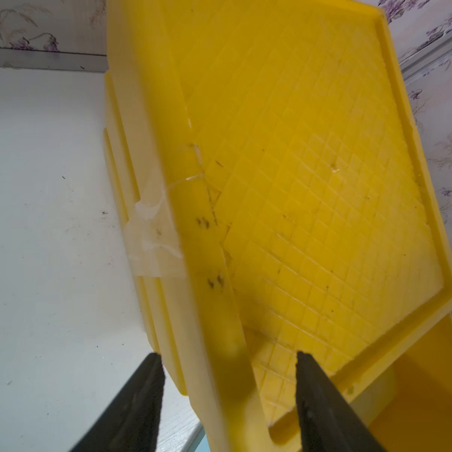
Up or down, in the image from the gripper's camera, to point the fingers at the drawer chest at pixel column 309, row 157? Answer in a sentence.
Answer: The answer is up.
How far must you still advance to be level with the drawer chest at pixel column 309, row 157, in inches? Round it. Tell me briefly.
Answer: 3 in ahead.
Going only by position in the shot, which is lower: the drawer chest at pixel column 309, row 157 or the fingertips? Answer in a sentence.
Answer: In the shot, the fingertips appear lower than the drawer chest at pixel column 309, row 157.
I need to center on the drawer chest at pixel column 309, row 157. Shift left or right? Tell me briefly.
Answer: Right, that's it.
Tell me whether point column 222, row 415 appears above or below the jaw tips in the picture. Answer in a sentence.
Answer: In the picture, point column 222, row 415 is below the jaw tips.
